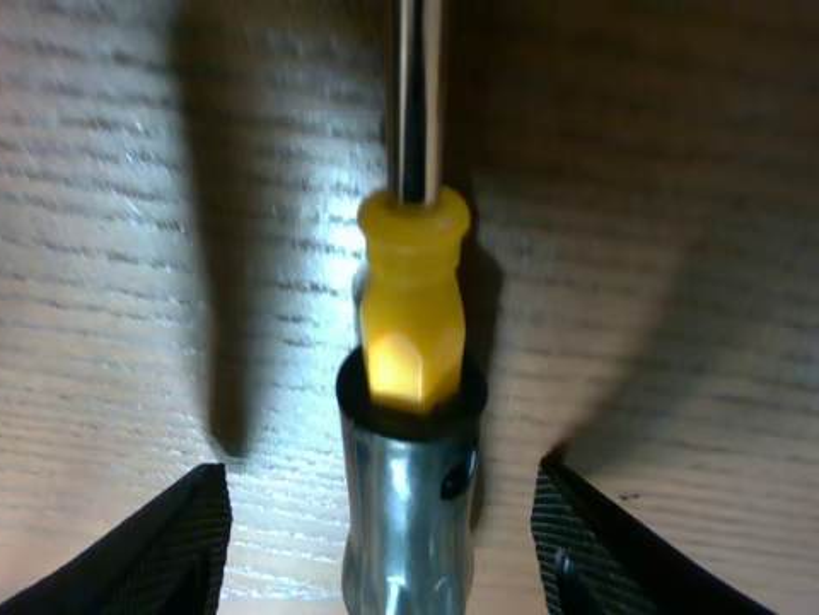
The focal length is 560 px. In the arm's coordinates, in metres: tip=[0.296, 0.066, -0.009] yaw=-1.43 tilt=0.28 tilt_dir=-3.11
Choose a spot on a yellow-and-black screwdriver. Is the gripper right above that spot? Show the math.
Yellow-and-black screwdriver: pixel (412, 386)
Where the gripper would land: (377, 508)
Offset right in the image ~ 0.005 m
Offset up in the image ~ 0.040 m
Image right, in the arm's axes = (cos(yaw), sin(yaw)) = (cos(-1.43), sin(-1.43)) = (0.140, -0.990)
Image up, in the arm's axes = (-sin(yaw), cos(yaw)) = (0.990, 0.140)
Move = offset right * image right + offset up * image up = 0.005 * (0.140, -0.990) + 0.040 * (0.990, 0.140) = (0.040, 0.001) m
Target = tip + move = (0.296, 0.066) + (0.040, 0.001) = (0.336, 0.067) m
Length of the move = sqrt(0.040**2 + 0.001**2) = 0.040 m
Lined up (within 0.02 m)? 0.040 >= 0.02, so no
